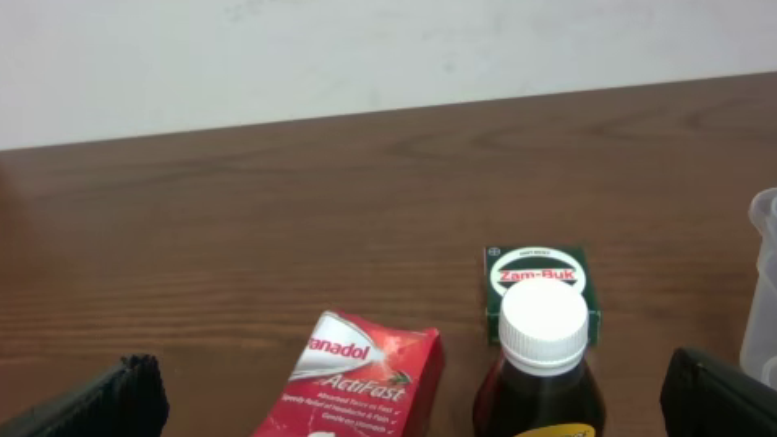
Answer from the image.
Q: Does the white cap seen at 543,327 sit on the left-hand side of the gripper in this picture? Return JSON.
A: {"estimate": false}
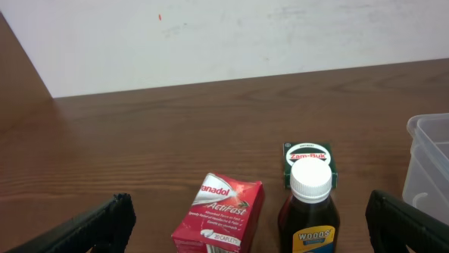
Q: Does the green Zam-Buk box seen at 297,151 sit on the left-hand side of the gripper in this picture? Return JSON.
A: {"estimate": false}
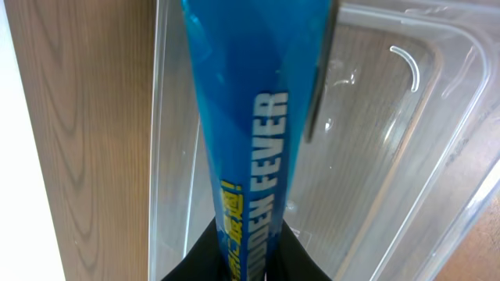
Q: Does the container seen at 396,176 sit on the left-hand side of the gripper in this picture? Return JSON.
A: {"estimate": false}
